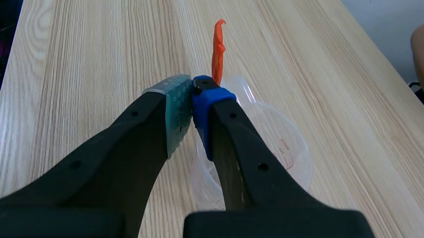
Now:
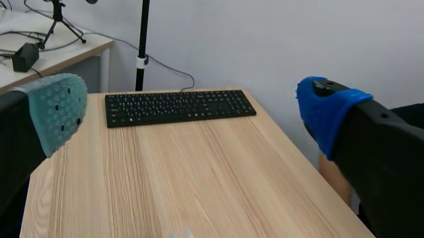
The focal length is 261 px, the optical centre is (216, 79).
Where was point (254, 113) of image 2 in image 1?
out of view
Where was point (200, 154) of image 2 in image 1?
[246, 13]
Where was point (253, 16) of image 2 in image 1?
out of view
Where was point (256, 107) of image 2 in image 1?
out of view
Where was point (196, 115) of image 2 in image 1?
out of view
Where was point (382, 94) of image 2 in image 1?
out of view
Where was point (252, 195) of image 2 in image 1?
[309, 70]
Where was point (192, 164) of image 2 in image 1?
[236, 21]
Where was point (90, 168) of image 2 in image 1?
out of view
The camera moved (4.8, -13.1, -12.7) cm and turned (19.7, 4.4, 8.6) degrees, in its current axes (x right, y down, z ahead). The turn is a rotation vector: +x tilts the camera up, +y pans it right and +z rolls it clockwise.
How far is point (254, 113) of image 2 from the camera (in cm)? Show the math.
Same point in image 1: out of view, so can't triangulate
Depth by eye: about 77.0 cm
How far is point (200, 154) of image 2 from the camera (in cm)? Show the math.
Same point in image 1: (246, 13)
Lens distortion: small
Without the rotation = (246, 13) rotated by (-19.7, -4.4, -8.6) degrees = (222, 102)
Disparity in y = 102 - 154 = -52 px
Pixels from centre = 102 - 79 = 23 px
Depth = (focal length * move down - pixels from centre * move ahead) / disparity = (261 * (-13.1) - 23 * (-12.7)) / (-52) = (-3419.1 - (-292.1)) / (-52) = -3127 / (-52) = 60.1 cm
